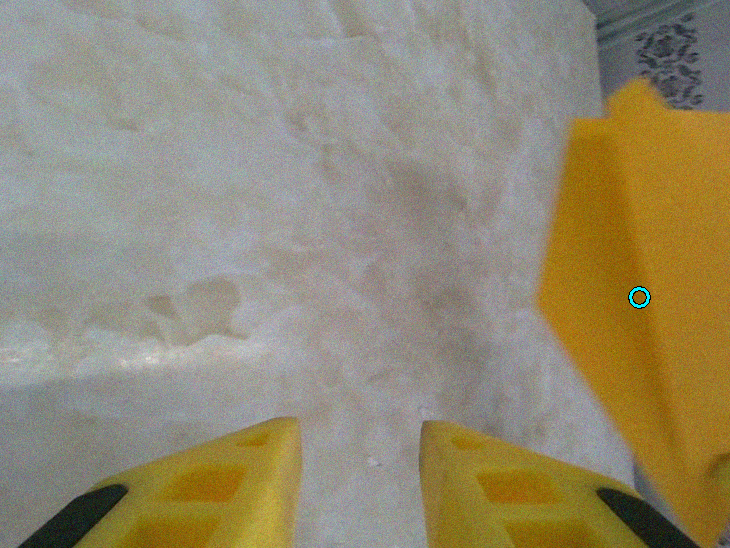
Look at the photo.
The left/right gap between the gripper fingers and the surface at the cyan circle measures 13.1cm to the right.
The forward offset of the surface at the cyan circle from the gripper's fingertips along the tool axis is 11.6cm.
